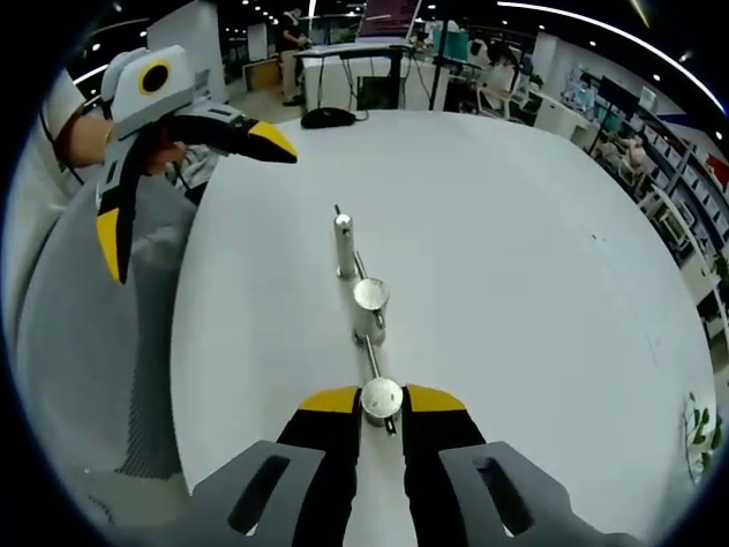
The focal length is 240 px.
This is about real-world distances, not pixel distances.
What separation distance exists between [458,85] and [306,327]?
2426 millimetres

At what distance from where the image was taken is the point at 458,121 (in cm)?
48.8

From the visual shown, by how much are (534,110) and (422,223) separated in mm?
3808

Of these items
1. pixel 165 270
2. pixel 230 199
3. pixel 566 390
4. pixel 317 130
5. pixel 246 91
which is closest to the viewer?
pixel 566 390

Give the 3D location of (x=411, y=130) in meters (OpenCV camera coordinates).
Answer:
(0.089, -0.283, 0.420)

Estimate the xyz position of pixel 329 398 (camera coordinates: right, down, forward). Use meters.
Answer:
(-0.015, 0.053, 0.094)

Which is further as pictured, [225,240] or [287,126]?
[287,126]

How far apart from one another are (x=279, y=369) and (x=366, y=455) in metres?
0.089

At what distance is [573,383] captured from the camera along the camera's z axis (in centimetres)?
14.9

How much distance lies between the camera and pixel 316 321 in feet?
0.628

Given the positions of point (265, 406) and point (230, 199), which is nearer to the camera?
point (265, 406)

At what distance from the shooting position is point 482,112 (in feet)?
5.526

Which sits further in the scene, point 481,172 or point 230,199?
point 481,172

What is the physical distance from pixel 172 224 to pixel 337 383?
281 mm

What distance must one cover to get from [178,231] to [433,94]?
2035mm

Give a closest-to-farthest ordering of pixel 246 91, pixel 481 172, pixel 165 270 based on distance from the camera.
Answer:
pixel 165 270, pixel 481 172, pixel 246 91

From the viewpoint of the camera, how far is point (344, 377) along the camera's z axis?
0.544 feet

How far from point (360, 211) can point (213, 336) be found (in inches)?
7.80

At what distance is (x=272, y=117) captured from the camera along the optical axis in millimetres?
2474

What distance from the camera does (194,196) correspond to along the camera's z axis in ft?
2.078

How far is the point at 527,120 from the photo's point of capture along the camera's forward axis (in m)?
2.421

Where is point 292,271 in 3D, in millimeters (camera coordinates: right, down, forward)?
(-67, -2, 220)

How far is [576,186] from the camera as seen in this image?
14.58 inches
